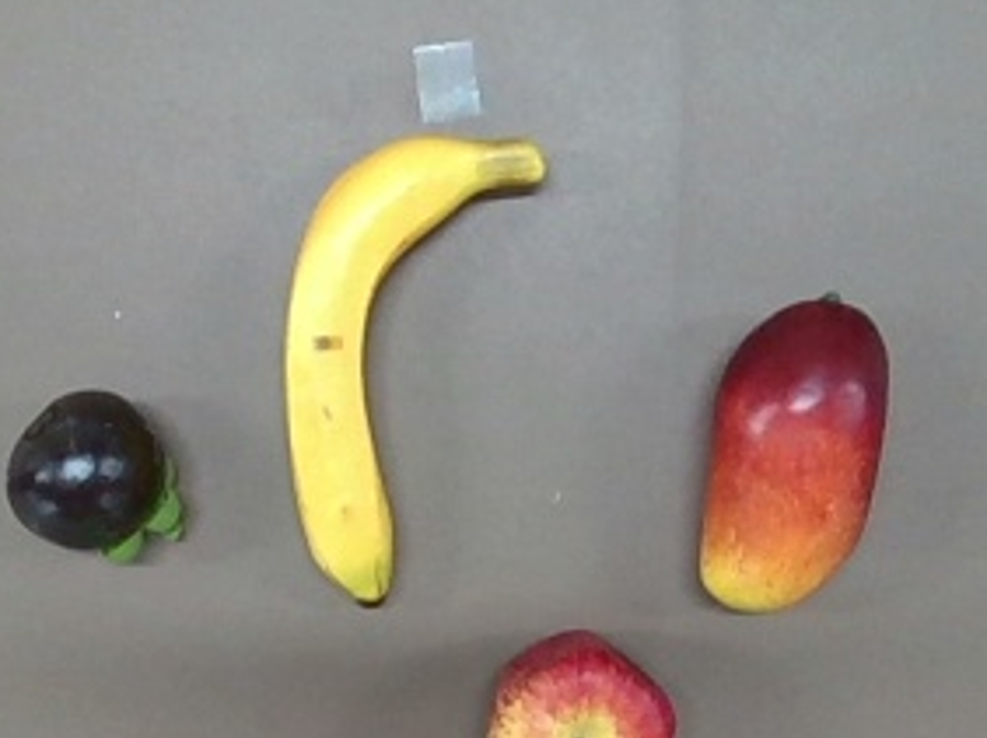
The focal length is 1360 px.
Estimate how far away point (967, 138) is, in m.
0.53
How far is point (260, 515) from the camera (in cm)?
56.1
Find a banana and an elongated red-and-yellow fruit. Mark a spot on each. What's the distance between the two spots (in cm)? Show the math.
Banana: at (397, 190), depth ≈ 51.3 cm
Elongated red-and-yellow fruit: at (796, 459), depth ≈ 49.1 cm
Difference in the image plane ≈ 17.7 cm
Depth difference = 51.3 − 49.1 = 2.2 cm
Distance = √(difference in the image plane² + depth difference²) = √(17.7² + 2.2²) = 17.8 cm
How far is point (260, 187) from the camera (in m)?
0.55
